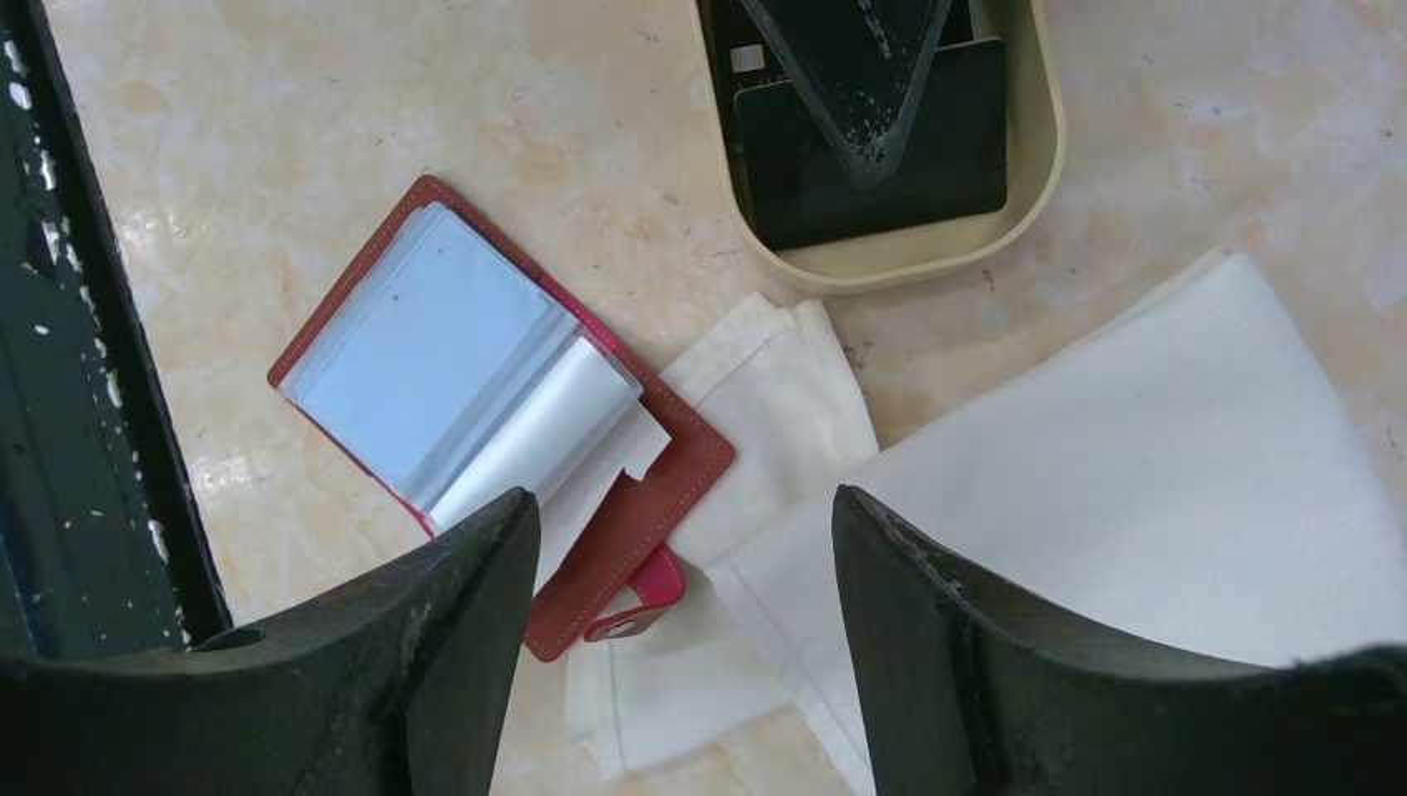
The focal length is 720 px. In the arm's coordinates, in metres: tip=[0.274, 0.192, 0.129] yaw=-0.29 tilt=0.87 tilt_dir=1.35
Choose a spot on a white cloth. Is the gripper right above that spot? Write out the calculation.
White cloth: pixel (1150, 481)
Going straight down, the gripper lands at: (711, 462)
Gap right in the image ≈ 0.139 m
Gap up in the image ≈ -0.004 m
Image right, in the arm's axes = (cos(yaw), sin(yaw)) = (cos(-0.29), sin(-0.29)) = (0.958, -0.286)
Image up, in the arm's axes = (-sin(yaw), cos(yaw)) = (0.286, 0.958)
Move = gap right × image right + gap up × image up = 0.139 × (0.958, -0.286) + (-0.004) × (0.286, 0.958) = (0.132, -0.044) m
Goal = tip + move = (0.274, 0.192) + (0.132, -0.044) = (0.406, 0.148) m
Distance to move = √(0.132² + (-0.044)²) = 0.139 m
Lined up (within 0.02 m)? 0.139 ≥ 0.02, so no
